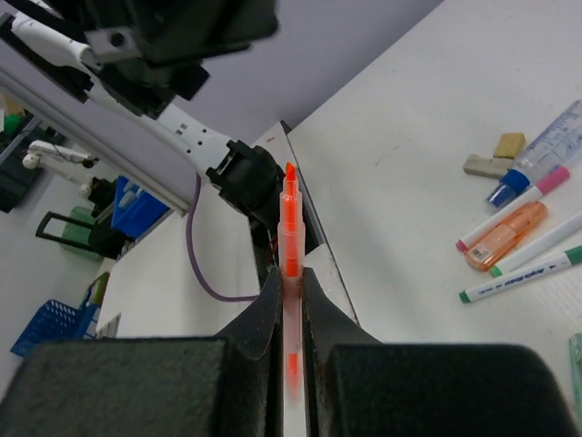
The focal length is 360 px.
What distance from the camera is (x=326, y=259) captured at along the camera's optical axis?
0.476m

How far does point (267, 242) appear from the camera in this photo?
1.930 feet

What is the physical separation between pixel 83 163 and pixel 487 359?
157.9 cm

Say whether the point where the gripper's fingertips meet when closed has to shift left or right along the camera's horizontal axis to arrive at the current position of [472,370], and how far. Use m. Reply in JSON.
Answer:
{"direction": "right", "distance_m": 0.017}

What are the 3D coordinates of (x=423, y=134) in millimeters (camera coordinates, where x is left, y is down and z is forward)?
(-173, -124, 493)

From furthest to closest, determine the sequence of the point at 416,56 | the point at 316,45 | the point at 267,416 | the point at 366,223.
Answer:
1. the point at 316,45
2. the point at 416,56
3. the point at 366,223
4. the point at 267,416

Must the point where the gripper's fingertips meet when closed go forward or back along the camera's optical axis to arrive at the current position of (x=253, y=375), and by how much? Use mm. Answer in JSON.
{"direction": "back", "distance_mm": 103}

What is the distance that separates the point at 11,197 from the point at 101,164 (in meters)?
1.525

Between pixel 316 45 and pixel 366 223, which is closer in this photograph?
pixel 366 223

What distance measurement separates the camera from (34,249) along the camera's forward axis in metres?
2.440

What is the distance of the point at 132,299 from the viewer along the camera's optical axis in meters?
0.781

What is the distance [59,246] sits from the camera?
102.49 inches

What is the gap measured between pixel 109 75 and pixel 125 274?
2.394 ft

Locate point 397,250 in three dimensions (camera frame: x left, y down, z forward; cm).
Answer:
(-11.6, 3.1, 41.6)

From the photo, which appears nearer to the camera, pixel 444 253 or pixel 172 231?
pixel 444 253

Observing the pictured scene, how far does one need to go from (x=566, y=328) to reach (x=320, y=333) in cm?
28.7

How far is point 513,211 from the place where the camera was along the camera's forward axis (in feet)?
1.129

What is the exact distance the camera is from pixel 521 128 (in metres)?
0.398

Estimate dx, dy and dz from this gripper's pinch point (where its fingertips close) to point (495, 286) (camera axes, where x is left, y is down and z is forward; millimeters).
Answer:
(-178, 38, 169)

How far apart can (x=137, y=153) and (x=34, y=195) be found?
255.4cm

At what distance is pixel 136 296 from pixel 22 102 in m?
0.426

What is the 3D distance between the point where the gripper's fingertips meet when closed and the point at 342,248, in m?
0.330

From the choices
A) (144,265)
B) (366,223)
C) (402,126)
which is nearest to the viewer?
(366,223)

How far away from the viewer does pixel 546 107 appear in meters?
0.392

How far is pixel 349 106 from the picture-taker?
25.82 inches

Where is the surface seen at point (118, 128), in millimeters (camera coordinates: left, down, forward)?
(358, -190, 708)

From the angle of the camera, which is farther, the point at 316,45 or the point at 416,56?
the point at 316,45
